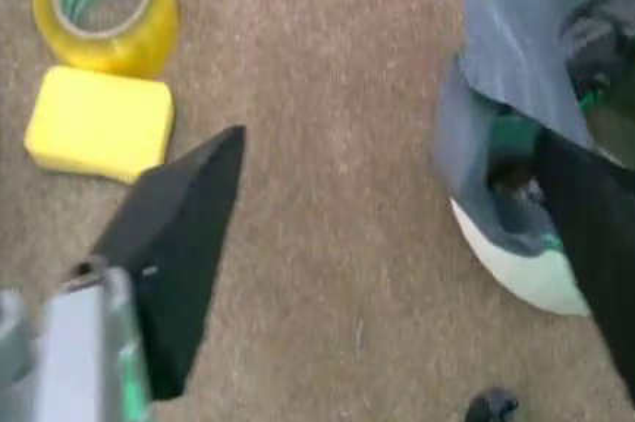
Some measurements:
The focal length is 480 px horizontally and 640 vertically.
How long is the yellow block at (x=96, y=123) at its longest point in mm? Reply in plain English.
114 millimetres end to end.
